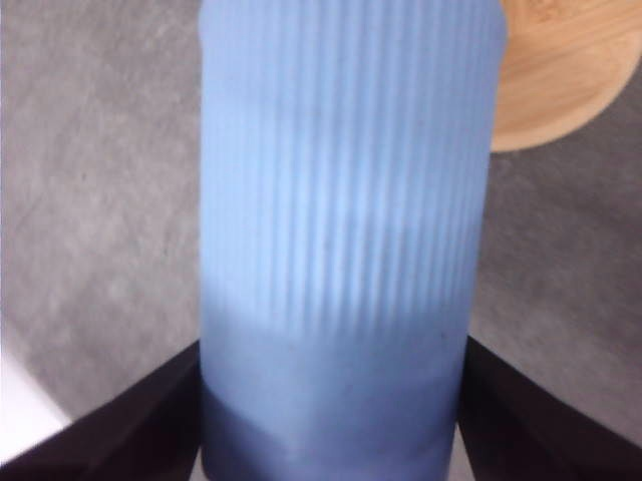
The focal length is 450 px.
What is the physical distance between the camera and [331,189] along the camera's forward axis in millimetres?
71

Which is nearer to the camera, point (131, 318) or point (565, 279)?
point (565, 279)

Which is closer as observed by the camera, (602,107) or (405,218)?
(405,218)

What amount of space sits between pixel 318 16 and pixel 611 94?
0.238 m

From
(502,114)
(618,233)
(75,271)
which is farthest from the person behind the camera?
(75,271)

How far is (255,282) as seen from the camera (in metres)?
0.076

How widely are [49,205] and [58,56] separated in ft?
0.469

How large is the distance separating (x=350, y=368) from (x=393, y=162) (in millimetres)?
34

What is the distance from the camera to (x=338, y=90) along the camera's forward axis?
0.068 meters

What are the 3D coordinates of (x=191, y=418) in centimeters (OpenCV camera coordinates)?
(-2.4, 3.2, 8.0)

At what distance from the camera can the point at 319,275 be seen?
7.3cm

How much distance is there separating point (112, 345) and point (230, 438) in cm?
29.4

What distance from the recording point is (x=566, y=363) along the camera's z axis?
23.3cm

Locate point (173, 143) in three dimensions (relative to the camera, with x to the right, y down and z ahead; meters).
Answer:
(-0.121, -0.074, 0.351)

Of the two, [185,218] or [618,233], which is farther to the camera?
[185,218]

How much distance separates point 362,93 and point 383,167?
0.038 ft

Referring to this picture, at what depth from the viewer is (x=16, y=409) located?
1.186ft

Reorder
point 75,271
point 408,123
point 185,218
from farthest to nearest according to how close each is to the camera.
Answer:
point 75,271, point 185,218, point 408,123

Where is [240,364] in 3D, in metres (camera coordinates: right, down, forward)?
(-0.016, 0.022, 0.080)

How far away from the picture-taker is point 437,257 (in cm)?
7.7

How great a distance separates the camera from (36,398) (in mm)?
356

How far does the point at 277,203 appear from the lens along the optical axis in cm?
7.2

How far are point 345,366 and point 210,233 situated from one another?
1.31 inches
